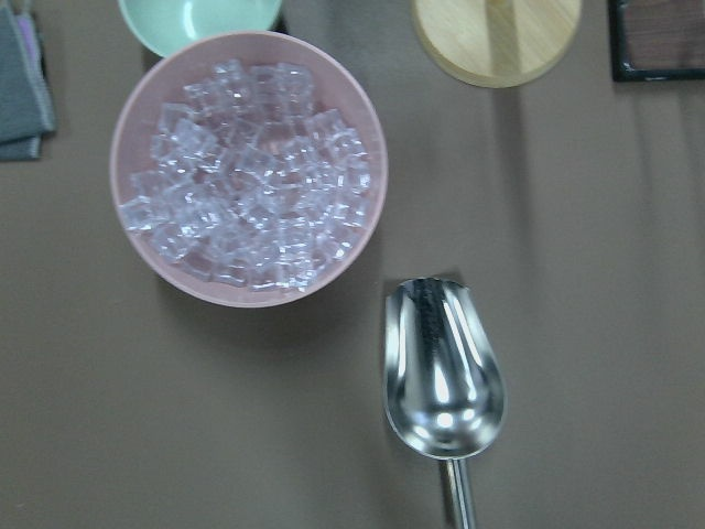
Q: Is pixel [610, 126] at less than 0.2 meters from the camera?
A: nope
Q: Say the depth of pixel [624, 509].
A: 0.442 meters.
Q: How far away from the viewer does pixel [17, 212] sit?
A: Depth: 0.486 meters.
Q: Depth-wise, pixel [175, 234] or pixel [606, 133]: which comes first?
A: Pixel [175, 234] is nearer.
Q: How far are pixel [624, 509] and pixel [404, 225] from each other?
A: Estimated: 0.313 meters.
